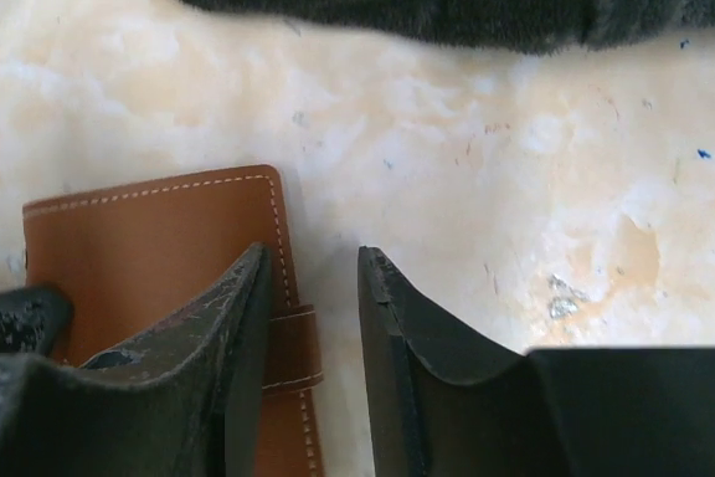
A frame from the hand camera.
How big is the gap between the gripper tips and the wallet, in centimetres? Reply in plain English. About 5 cm from the wallet.
